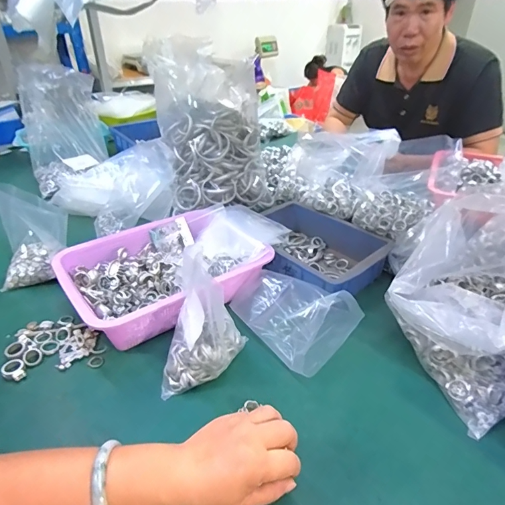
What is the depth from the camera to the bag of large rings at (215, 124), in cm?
76.9
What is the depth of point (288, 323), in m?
0.512
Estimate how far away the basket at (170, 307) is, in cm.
62.3
